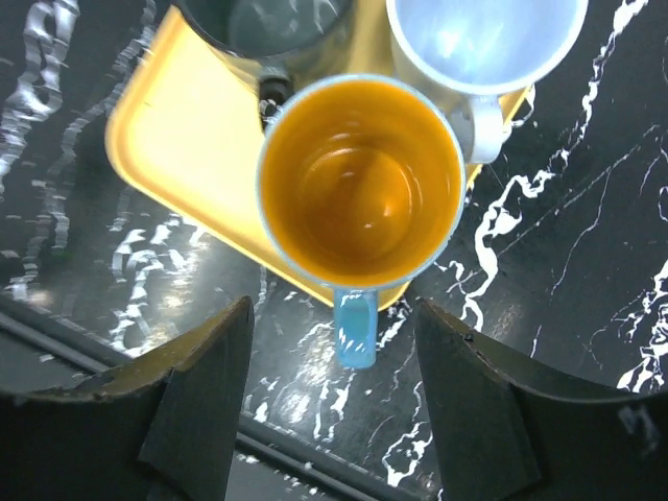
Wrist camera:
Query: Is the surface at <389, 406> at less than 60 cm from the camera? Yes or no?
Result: yes
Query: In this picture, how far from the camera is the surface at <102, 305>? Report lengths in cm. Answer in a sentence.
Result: The range from the camera to the surface at <102, 305> is 28.5 cm.
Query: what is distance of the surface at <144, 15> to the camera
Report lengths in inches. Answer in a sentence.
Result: The depth of the surface at <144, 15> is 10.7 in.
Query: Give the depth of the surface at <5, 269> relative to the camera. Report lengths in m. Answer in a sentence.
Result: The depth of the surface at <5, 269> is 0.286 m.
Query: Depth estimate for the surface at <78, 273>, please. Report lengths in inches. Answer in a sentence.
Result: The z-distance from the camera to the surface at <78, 273> is 11.2 in.
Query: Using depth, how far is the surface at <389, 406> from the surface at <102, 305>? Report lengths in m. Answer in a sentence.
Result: The distance of the surface at <389, 406> from the surface at <102, 305> is about 0.214 m.
